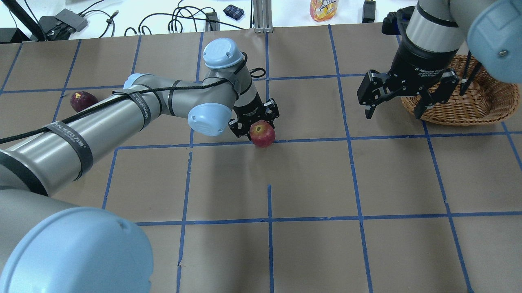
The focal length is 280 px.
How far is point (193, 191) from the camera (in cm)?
83.3
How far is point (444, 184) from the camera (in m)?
0.801
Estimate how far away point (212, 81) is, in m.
0.557
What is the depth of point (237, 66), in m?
0.583
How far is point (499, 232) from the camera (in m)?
0.744
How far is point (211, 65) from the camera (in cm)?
56.6
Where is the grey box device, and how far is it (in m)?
(77, 22), 1.229 m
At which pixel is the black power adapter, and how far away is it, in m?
(369, 7), 1.167 m
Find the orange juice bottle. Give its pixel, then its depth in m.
(320, 10), 1.147 m
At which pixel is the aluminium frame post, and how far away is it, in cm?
(262, 9), 97.4 cm
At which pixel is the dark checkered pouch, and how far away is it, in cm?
(235, 13), 121.0 cm
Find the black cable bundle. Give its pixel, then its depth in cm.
(211, 17), 118.8 cm
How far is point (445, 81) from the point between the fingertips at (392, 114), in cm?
10.6
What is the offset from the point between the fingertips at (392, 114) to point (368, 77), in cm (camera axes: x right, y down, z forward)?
-7.2, -5.3, -7.4
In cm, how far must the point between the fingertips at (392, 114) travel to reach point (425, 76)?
13.8
